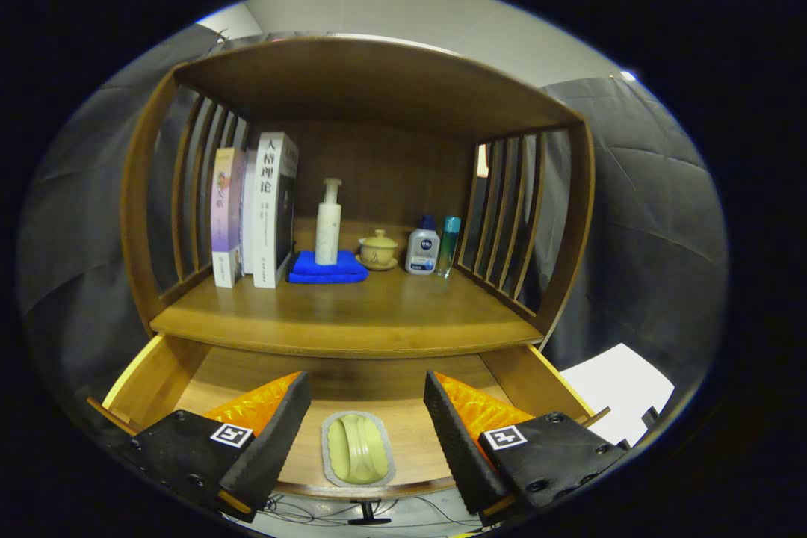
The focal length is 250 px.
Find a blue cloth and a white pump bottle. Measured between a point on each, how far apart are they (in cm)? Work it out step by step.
Blue cloth: at (307, 273), depth: about 38.0 cm
White pump bottle: at (330, 210), depth: about 41.0 cm
Gap across the image: about 13.2 cm
Depth gap = 41.0 - 38.0 = 3.0 cm
Straight-line distance = sqrt(gap across the image^2 + depth gap^2) = sqrt(13.2^2 + 3.0^2) = 13.5 cm
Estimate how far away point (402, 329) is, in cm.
28.2
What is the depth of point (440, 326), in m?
0.296
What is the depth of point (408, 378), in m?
0.327
